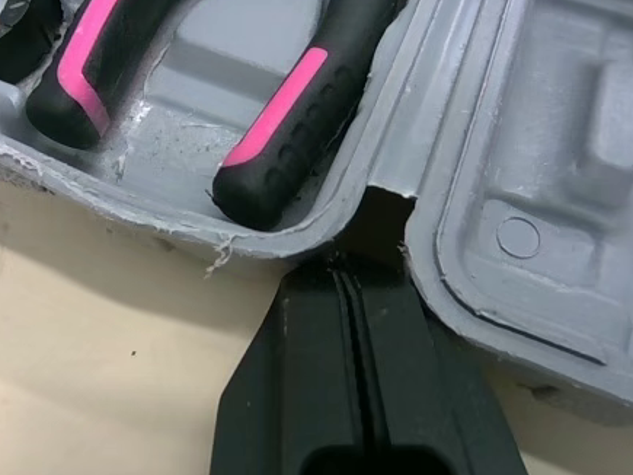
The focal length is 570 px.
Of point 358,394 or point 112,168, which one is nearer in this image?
point 358,394

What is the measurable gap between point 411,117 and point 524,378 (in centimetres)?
4.1

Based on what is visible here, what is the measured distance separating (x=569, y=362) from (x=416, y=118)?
0.040 meters

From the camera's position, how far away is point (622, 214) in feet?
0.325

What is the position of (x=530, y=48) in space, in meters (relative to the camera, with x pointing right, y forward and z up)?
(0.040, 0.109, 0.036)

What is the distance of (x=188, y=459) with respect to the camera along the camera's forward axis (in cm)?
9.4

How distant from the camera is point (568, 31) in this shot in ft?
0.370

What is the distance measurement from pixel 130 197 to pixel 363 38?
0.048m

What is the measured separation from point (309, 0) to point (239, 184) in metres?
0.044

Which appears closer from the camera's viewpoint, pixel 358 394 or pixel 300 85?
pixel 358 394

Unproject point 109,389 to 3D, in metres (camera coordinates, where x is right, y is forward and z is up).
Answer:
(-0.036, 0.099, -0.027)

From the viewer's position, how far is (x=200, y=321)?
3.94 inches

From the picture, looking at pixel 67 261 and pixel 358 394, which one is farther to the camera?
pixel 67 261

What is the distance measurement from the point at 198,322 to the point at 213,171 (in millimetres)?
27

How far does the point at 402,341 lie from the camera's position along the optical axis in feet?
0.218

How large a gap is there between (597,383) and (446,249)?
0.084ft

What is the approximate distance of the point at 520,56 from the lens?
0.107 m

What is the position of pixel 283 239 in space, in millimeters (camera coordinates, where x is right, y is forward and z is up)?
(-5, 80, 0)

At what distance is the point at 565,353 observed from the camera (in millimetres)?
76

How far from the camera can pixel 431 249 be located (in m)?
0.078

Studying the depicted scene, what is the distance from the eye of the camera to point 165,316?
0.101 meters
